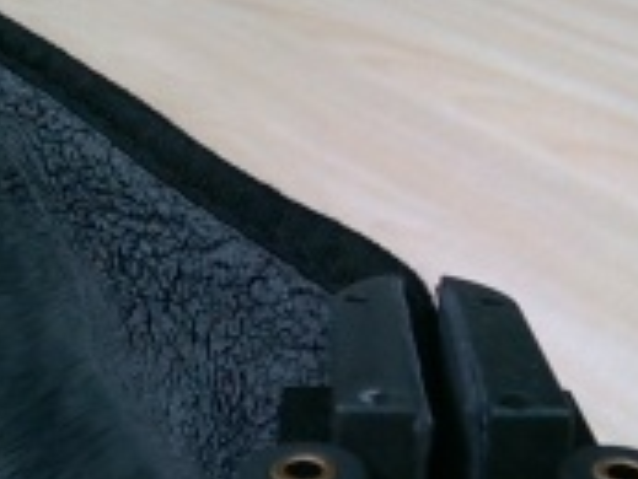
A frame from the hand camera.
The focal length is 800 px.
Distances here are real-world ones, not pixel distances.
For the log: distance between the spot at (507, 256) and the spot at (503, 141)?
56 millimetres.
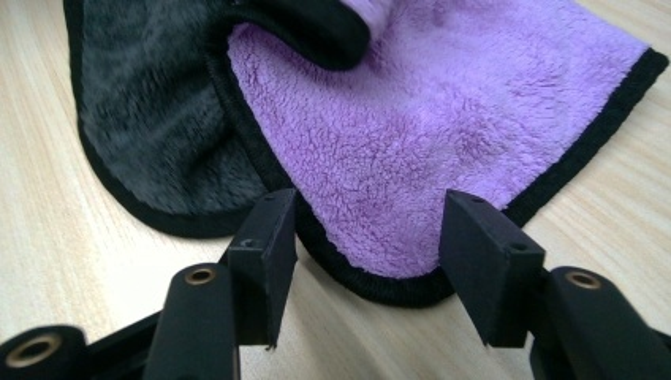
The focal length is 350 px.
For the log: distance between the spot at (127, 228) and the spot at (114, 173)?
22 millimetres.
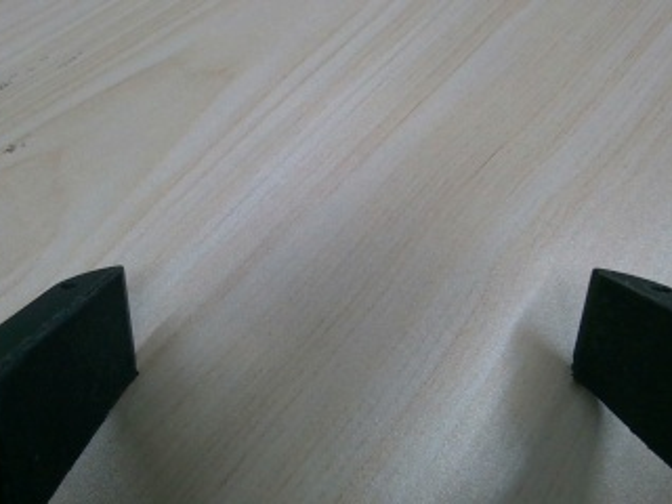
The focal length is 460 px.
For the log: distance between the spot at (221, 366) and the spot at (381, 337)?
35 millimetres.
